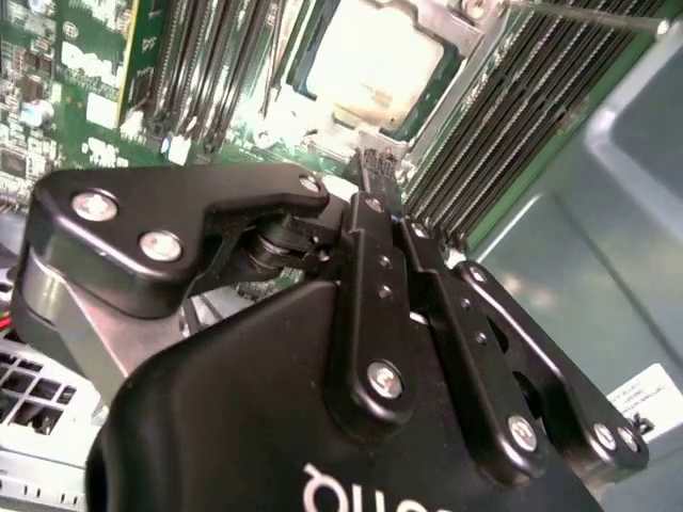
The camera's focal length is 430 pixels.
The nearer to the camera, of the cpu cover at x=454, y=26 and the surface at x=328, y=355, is the surface at x=328, y=355.
